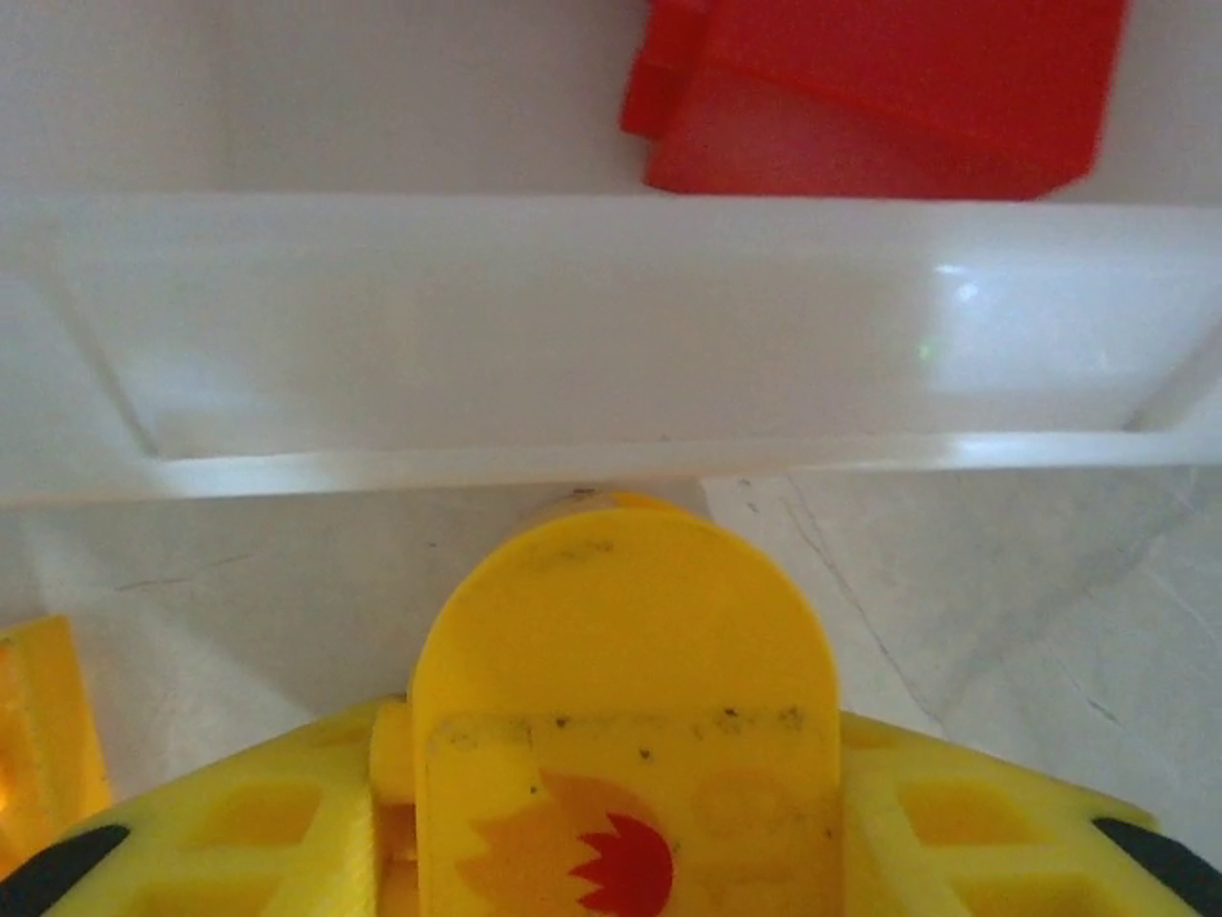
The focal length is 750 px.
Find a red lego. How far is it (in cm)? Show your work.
Location: (760, 96)
Edges: (627, 99), (1106, 99)
Size in the image = 1106 - 627 = 479 px
Physical size ≈ 4.7 cm
Distance = focal length * physical size / size in the image = 750 * 4.7 / 479 = 7.4 cm
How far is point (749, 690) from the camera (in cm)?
6.9
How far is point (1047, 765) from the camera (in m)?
0.105
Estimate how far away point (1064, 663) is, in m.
0.106
